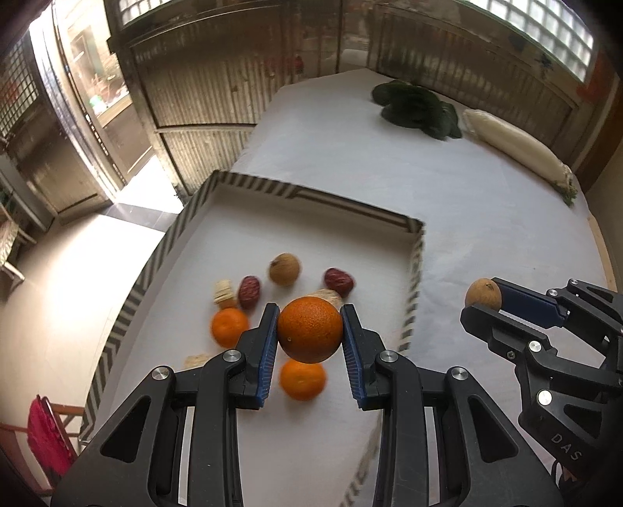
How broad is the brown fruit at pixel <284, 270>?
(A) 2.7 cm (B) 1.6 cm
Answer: (A)
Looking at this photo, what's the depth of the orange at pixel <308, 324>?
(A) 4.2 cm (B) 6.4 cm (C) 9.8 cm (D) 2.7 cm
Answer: (C)
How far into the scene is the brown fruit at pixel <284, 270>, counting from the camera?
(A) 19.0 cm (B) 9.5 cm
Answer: (A)
